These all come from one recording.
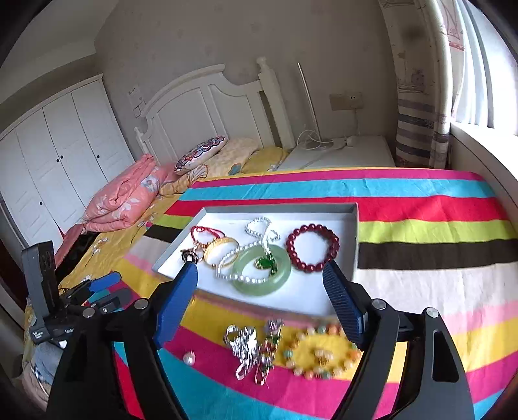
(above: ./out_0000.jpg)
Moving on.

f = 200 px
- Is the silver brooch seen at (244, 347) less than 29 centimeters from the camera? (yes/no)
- yes
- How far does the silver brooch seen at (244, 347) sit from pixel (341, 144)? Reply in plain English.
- I'd say 97.8 centimeters.
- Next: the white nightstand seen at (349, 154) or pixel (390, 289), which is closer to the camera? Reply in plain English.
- Pixel (390, 289) is in front.
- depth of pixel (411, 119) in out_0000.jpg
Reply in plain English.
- Around 52.5 centimeters.
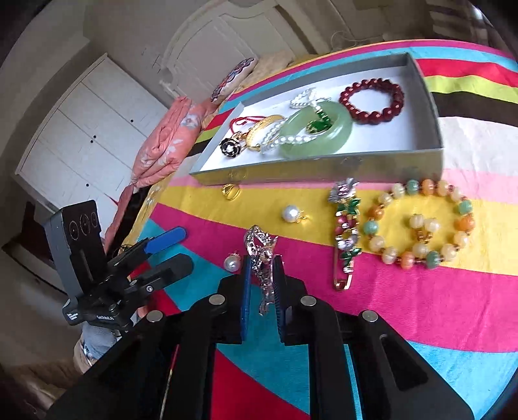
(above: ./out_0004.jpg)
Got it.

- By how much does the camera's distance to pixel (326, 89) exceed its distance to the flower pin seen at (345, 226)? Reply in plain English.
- Approximately 10.6 centimeters.
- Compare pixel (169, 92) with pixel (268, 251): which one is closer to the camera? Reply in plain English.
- Pixel (268, 251) is nearer the lens.
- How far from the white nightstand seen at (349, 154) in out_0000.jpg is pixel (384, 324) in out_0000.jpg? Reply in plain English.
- Roughly 87.4 centimeters in a straight line.
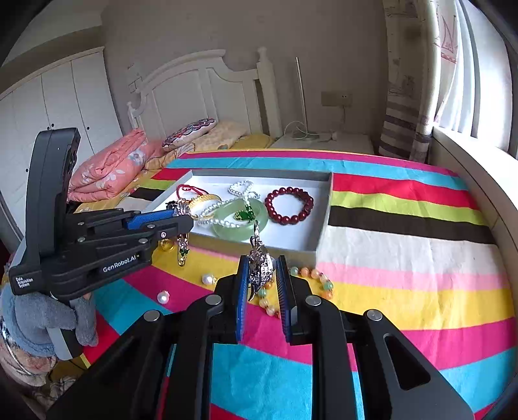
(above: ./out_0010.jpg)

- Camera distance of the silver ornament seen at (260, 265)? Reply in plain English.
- The depth is 11.8 centimeters.
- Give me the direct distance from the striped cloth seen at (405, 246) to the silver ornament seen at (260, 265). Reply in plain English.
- 19.5 centimeters or so.
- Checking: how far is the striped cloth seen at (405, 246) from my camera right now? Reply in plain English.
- Its depth is about 19.6 centimeters.
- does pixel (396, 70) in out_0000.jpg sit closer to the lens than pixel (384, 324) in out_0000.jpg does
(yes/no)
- no
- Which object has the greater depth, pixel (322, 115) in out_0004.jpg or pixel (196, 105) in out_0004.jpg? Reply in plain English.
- pixel (196, 105) in out_0004.jpg
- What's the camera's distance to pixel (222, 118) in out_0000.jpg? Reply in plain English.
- Depth: 120.8 centimeters.
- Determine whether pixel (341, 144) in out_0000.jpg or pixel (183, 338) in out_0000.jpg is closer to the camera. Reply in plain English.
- Looks like pixel (183, 338) in out_0000.jpg.
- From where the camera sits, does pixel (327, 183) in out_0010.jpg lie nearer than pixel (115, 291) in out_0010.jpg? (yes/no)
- no
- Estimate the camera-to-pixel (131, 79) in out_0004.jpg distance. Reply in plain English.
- Roughly 158.8 centimeters.
